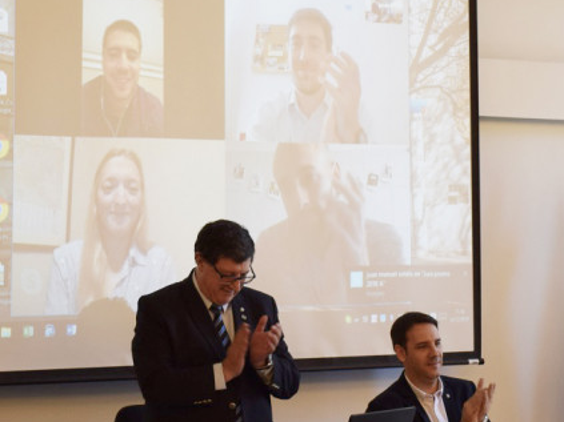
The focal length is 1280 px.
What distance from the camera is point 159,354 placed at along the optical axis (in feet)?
14.0

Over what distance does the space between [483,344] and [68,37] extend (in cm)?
246

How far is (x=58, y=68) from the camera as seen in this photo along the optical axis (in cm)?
520

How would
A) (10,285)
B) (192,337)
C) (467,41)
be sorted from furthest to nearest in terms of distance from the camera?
(467,41)
(10,285)
(192,337)

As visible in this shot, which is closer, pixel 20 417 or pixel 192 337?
pixel 192 337

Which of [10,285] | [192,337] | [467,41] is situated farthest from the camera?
[467,41]

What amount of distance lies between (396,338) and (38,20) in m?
1.97

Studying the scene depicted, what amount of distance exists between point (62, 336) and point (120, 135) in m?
0.86

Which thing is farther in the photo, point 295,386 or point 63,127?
point 63,127

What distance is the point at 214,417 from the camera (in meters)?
4.19

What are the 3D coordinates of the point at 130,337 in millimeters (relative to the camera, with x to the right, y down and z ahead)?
(-629, 524, 5275)

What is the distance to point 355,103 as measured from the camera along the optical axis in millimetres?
5800

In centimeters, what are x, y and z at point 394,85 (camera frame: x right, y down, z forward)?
(51, -57, 587)

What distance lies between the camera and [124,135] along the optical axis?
17.4ft

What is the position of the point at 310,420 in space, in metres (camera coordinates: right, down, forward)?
(0.13, 0.94, 5.75)

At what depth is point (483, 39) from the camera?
6262 mm

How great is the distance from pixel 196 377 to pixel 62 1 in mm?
1876

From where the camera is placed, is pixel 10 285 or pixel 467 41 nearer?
pixel 10 285

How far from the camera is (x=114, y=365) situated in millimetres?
5246

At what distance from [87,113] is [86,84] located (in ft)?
0.40

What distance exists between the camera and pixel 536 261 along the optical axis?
6322 mm

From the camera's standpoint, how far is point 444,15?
5.97 m

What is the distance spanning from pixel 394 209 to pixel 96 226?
1.40 metres
